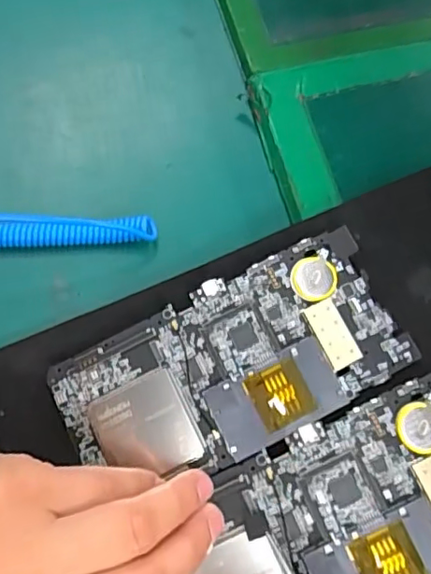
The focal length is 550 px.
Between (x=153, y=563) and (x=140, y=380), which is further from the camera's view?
(x=140, y=380)

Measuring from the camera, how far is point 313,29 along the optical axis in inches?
12.12

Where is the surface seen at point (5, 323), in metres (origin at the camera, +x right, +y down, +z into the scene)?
(-0.105, 0.016, 0.272)

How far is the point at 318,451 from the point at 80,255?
0.146 meters

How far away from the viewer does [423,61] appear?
0.310m

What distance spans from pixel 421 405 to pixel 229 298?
3.74 inches

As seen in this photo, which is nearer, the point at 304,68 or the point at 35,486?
the point at 35,486

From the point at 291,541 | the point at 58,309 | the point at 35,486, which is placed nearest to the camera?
the point at 35,486

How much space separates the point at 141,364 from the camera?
261mm

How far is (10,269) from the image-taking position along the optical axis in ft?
0.904

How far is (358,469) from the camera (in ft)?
0.841

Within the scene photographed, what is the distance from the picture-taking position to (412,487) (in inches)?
10.00

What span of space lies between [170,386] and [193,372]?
0.012 meters

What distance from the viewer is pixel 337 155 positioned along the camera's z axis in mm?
300

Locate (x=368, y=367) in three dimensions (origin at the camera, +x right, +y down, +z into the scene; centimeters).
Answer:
(6.9, 3.4, 26.3)

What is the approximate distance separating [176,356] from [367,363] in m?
0.087

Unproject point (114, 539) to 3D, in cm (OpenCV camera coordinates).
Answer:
(-3.5, 8.5, 20.3)

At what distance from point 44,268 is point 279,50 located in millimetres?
180

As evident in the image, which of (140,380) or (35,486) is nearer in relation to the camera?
(35,486)

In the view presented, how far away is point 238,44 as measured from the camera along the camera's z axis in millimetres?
301

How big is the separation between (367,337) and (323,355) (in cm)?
2.2

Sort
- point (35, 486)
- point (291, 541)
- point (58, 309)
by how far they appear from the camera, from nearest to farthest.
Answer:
point (35, 486)
point (291, 541)
point (58, 309)

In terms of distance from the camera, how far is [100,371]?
10.24 inches
